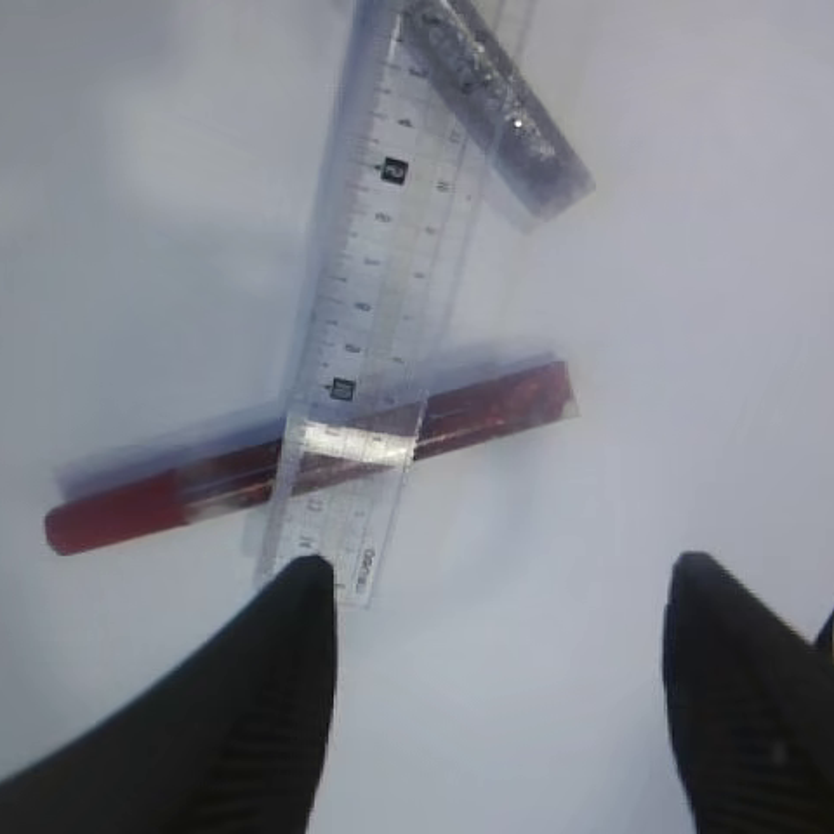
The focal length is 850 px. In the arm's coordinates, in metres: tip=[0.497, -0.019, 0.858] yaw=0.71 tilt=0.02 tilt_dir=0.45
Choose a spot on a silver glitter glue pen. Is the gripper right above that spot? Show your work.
Silver glitter glue pen: pixel (478, 82)
Going straight down, the gripper lands at: (492, 385)
Gap right in the picture ≈ -0.004 m
Gap up in the picture ≈ 0.068 m
Picture right, in the arm's axes = (cos(yaw), sin(yaw)) = (cos(0.71), sin(0.71)) = (0.758, 0.652)
Picture up, in the arm's axes = (-sin(yaw), cos(yaw)) = (-0.652, 0.758)
Move = gap right × picture right + gap up × picture up = -0.004 × (0.758, 0.652) + 0.068 × (-0.652, 0.758) = (-0.047, 0.049) m
Target = tip + move = (0.497, -0.019) + (-0.047, 0.049) = (0.450, 0.030) m
Length of the move = √((-0.047)² + 0.049²) = 0.068 m
Lined up (within 0.02 m)? 0.068 ≥ 0.02, so no
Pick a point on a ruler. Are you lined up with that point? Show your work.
Ruler: pixel (405, 174)
Going straight down, the gripper lands at: (492, 385)
Gap right in the picture ≈ -0.019 m
Gap up in the picture ≈ 0.048 m
Picture right, in the arm's axes = (cos(yaw), sin(yaw)) = (cos(0.71), sin(0.71)) = (0.758, 0.652)
Picture up, in the arm's axes = (-sin(yaw), cos(yaw)) = (-0.652, 0.758)
Move = gap right × picture right + gap up × picture up = -0.019 × (0.758, 0.652) + 0.048 × (-0.652, 0.758) = (-0.046, 0.024) m
Target = tip + move = (0.497, -0.019) + (-0.046, 0.024) = (0.451, 0.005) m
Length of the move = √((-0.046)² + 0.024²) = 0.052 m
Lined up (within 0.02 m)? 0.052 ≥ 0.02, so no
